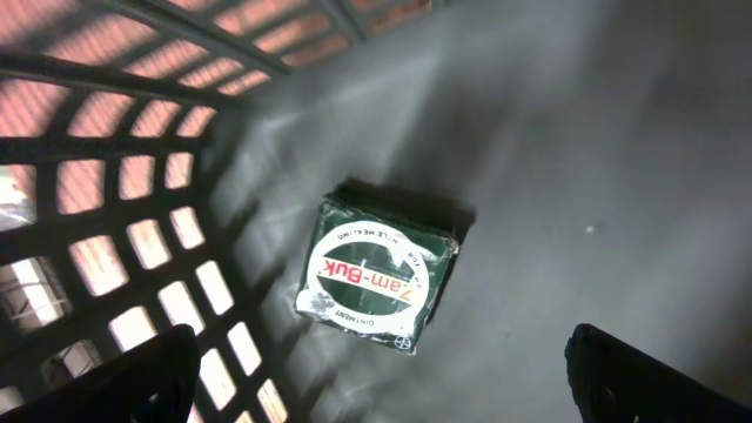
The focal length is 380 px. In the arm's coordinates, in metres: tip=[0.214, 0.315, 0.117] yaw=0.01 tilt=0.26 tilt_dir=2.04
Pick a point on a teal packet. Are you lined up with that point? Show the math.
Teal packet: pixel (380, 254)
Going straight down, the gripper lands at: (396, 250)
Offset right in the picture ≈ -0.008 m
Offset up in the picture ≈ -0.003 m
Picture right, in the arm's axes = (cos(yaw), sin(yaw)) = (cos(0.01), sin(0.01)) = (1.000, 0.010)
Picture up, in the arm's axes = (-sin(yaw), cos(yaw)) = (-0.010, 1.000)
Move = offset right × picture right + offset up × picture up = -0.008 × (1.000, 0.010) + (-0.003) × (-0.010, 1.000) = (-0.008, -0.003) m
Goal = tip + move = (0.214, 0.315) + (-0.008, -0.003) = (0.206, 0.312) m
Length of the move = √((-0.008)² + (-0.003)²) = 0.009 m
Lined up (within 0.02 m)? 0.009 < 0.02, so yes
